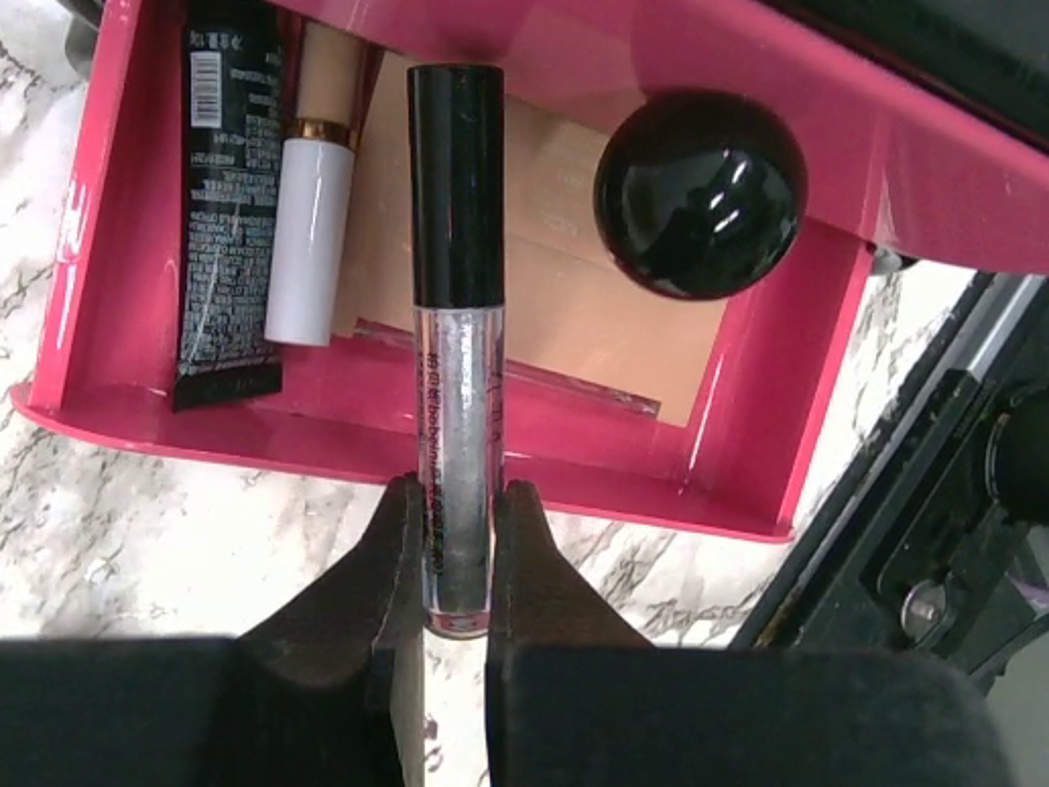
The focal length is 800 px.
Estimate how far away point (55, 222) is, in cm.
21.7
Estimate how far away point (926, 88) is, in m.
0.099
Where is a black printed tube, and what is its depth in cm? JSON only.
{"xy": [228, 224], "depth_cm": 15.3}
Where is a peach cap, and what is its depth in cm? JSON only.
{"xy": [314, 224], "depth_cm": 15.7}
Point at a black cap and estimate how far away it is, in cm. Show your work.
Position in the image: (456, 297)
Edge pixels: (455, 66), (455, 308)
Size in pixels = 308 - 66 = 242 px
True size: about 3.4 cm
Distance = focal length * true size / size in pixels = 800 * 3.4 / 242 = 11.2 cm
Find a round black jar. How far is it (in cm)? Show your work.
Position in the image: (700, 194)
Edge pixels: (594, 196), (804, 196)
Size in pixels = 804 - 594 = 210 px
True size: about 3.0 cm
Distance = focal length * true size / size in pixels = 800 * 3.0 / 210 = 11.4 cm
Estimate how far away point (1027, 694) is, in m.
0.408
